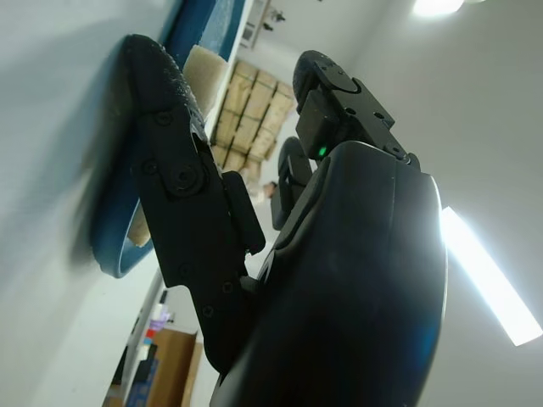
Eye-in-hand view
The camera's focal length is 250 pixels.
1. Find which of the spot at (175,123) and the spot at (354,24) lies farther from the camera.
the spot at (354,24)
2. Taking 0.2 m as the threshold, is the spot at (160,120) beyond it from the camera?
no
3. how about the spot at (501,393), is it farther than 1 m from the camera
yes
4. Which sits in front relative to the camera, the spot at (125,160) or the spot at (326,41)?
the spot at (125,160)
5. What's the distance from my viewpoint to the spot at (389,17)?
3.9 m
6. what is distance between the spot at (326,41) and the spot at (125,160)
4.5 m
